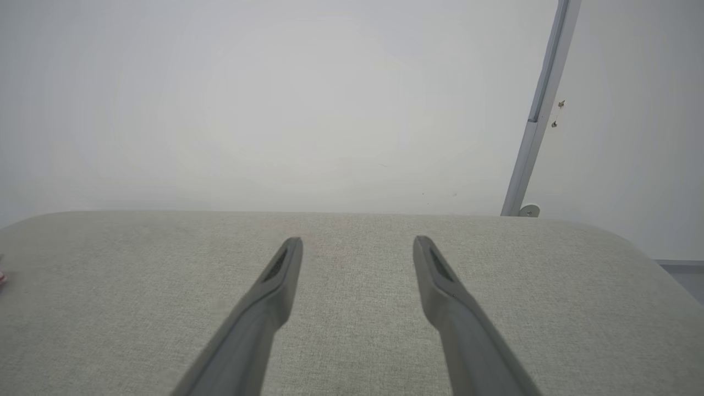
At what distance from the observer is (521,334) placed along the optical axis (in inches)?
9.09

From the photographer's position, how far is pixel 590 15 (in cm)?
40.6

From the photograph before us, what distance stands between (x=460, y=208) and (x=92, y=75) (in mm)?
775

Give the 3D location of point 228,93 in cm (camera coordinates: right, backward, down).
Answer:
(-22.3, -49.5, -19.0)

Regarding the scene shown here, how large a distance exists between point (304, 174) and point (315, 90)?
6.64 inches

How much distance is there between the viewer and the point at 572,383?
19.6 cm

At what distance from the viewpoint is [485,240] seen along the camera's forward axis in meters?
0.343

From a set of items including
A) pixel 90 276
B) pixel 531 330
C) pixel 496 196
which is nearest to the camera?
pixel 531 330

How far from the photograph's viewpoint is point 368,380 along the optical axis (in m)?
0.208

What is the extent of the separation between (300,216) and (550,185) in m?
0.542

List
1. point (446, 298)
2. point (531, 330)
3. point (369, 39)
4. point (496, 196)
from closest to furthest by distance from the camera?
1. point (446, 298)
2. point (531, 330)
3. point (369, 39)
4. point (496, 196)

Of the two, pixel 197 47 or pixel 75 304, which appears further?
pixel 197 47

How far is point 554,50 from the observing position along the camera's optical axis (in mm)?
440

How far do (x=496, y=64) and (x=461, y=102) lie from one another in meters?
0.076

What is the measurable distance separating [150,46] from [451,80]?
526mm

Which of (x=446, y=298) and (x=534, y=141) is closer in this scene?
(x=446, y=298)

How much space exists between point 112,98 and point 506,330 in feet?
2.433

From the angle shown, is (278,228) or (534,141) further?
(534,141)

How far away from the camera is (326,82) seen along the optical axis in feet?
1.536

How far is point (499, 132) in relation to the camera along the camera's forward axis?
48.5 centimetres

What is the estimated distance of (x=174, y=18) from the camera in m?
0.436

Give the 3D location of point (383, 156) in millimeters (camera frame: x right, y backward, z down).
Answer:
(66, -527, -79)

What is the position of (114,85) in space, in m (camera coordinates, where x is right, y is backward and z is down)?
(-0.455, -0.504, -0.216)
